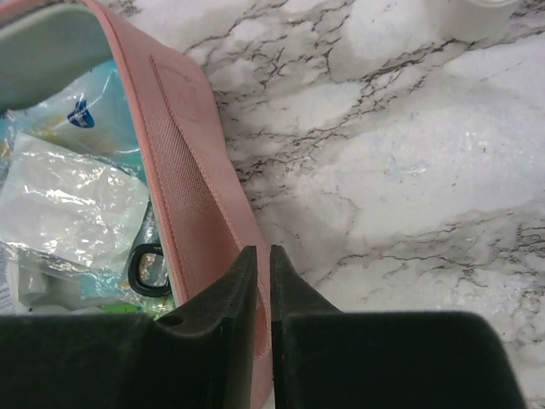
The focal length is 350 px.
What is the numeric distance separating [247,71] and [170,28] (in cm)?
6.6

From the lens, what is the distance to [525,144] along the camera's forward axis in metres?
0.182

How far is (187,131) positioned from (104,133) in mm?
78

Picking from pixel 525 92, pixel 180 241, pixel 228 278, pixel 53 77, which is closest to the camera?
pixel 228 278

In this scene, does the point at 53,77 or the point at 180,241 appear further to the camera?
the point at 53,77

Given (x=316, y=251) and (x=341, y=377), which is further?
(x=316, y=251)

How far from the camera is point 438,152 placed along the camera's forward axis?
0.195 m

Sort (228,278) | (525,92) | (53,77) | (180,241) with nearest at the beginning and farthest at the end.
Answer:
1. (228,278)
2. (180,241)
3. (525,92)
4. (53,77)

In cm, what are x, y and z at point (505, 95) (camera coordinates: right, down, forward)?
(12.5, -5.9, 18.4)

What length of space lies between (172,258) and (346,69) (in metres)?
0.146

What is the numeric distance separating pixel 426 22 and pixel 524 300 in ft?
0.530

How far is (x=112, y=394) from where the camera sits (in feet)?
0.098

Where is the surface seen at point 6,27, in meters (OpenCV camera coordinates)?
(-0.135, -0.090, 0.179)

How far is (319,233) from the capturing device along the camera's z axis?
0.705 ft

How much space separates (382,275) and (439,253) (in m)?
0.034

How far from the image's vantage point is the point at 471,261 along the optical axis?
0.192 m

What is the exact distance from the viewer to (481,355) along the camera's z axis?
0.031 metres

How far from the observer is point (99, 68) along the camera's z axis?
21.3cm

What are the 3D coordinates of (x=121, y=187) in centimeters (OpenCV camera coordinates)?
(-9.3, -1.0, 21.6)

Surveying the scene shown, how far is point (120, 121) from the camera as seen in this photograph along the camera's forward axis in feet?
0.704

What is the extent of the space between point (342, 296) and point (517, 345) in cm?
9.7

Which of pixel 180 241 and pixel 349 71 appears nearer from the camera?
pixel 180 241

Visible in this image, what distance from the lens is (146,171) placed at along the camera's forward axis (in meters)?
0.149
